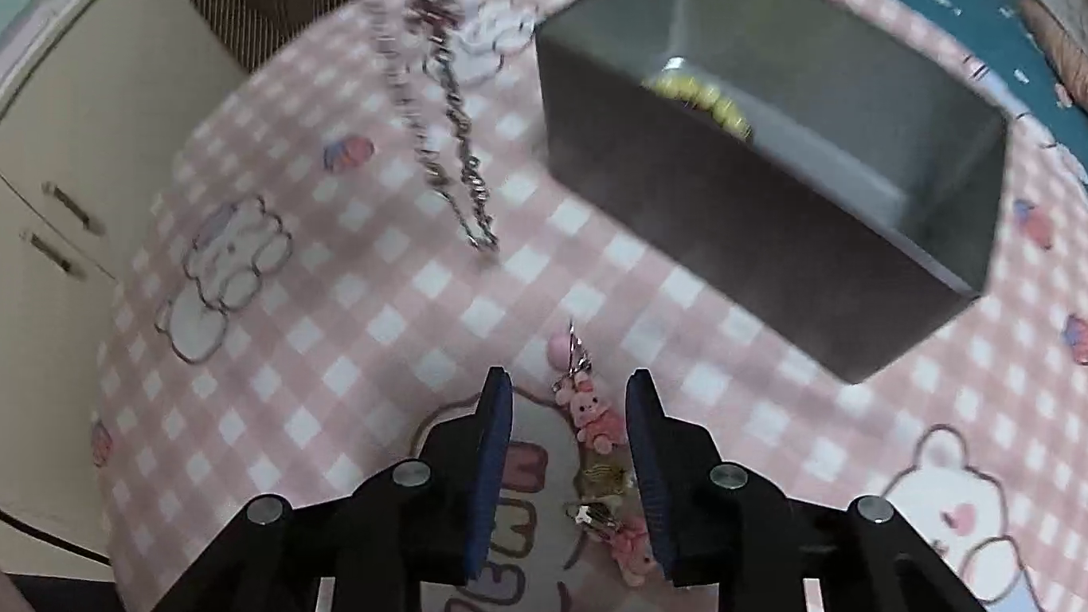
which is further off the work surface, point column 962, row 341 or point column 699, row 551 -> point column 699, row 551
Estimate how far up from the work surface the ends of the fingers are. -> 19 millimeters
